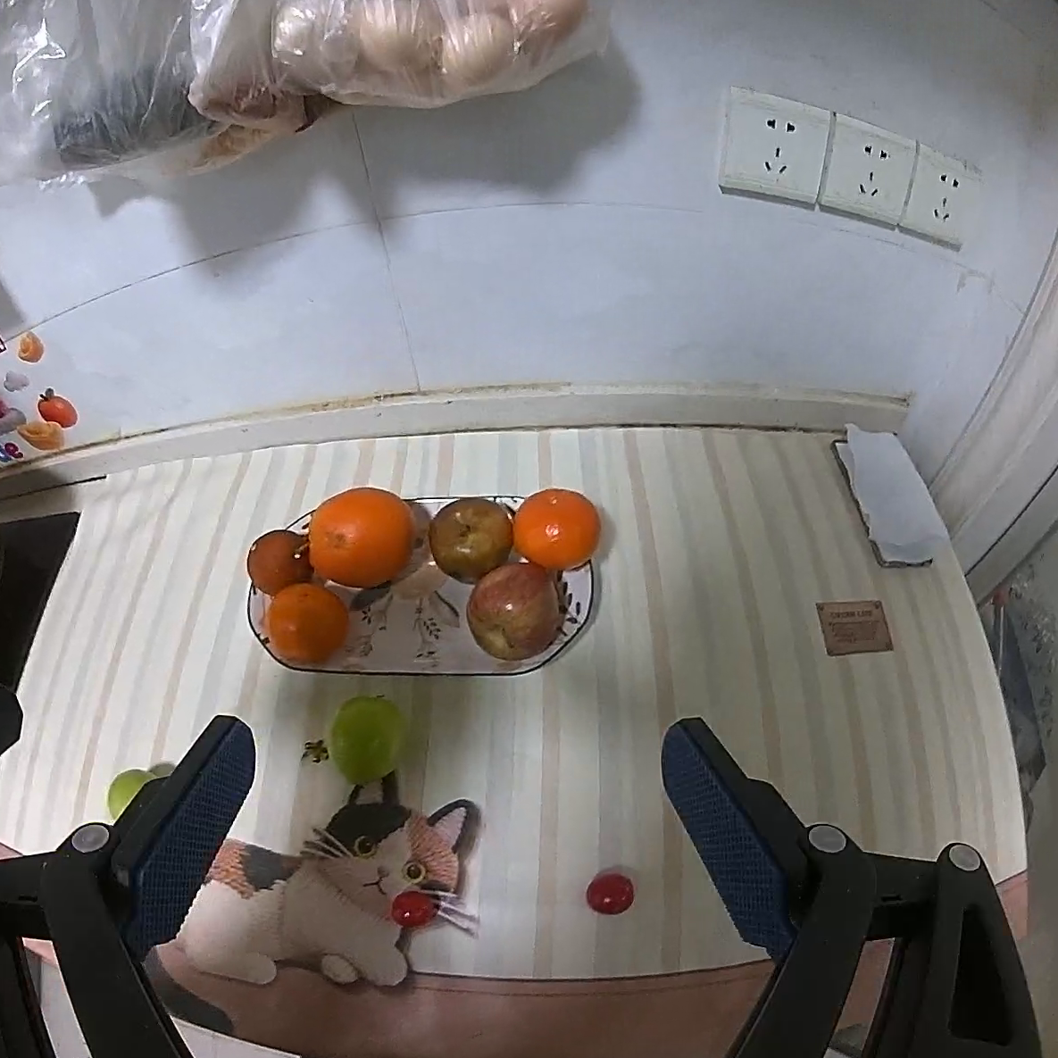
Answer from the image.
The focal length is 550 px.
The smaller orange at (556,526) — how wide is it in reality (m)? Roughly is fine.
0.06 meters
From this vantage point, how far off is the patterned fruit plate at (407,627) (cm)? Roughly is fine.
42 centimeters
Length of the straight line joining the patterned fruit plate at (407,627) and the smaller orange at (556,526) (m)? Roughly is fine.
0.14 meters
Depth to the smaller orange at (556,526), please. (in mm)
375 millimeters
